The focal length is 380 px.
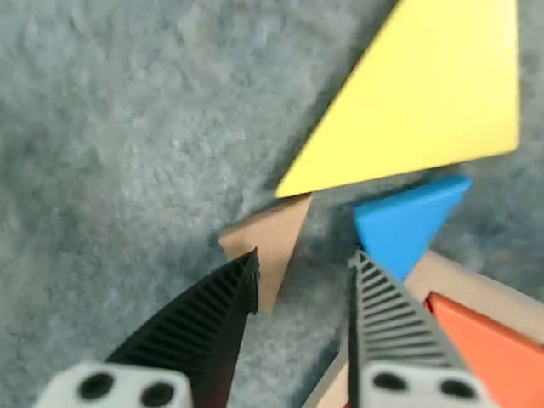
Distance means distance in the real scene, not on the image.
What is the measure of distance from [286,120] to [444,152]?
0.047m

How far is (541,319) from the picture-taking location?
0.416ft

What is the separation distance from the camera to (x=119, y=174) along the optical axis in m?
0.133

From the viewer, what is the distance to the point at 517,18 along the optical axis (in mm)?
103

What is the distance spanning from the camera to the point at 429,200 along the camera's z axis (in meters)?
0.113

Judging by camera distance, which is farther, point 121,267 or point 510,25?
point 121,267

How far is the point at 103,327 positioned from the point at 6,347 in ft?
0.166

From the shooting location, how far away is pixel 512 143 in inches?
4.22

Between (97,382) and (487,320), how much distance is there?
0.120m

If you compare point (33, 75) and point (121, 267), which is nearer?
point (33, 75)

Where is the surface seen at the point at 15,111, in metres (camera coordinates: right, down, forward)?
(-0.086, -0.031, 0.129)

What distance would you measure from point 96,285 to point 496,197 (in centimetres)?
14.7

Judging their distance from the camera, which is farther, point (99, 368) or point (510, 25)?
point (510, 25)

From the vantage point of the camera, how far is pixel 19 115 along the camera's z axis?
12.9 cm

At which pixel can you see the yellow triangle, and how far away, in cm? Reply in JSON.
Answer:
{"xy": [425, 102], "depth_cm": 10.6}

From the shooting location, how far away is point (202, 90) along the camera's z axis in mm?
120

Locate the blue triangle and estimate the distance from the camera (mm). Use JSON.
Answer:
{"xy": [404, 222], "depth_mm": 116}

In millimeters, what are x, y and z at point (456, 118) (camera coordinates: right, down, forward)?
(51, -24, 107)

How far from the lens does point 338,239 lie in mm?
133

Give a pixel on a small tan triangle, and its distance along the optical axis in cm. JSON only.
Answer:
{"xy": [271, 240], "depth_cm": 12.8}
